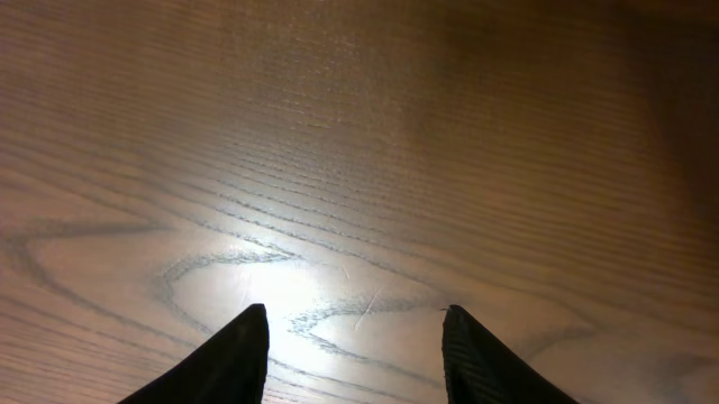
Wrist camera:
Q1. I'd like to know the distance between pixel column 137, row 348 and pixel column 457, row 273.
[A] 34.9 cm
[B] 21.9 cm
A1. B

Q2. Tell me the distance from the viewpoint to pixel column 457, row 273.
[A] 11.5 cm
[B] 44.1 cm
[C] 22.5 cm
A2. C

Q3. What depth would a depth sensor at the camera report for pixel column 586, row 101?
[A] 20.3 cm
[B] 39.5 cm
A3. A

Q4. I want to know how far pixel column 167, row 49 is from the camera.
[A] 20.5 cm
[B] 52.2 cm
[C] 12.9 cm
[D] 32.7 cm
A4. A

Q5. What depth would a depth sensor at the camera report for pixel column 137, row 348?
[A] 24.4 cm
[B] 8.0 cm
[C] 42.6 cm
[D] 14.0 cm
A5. A

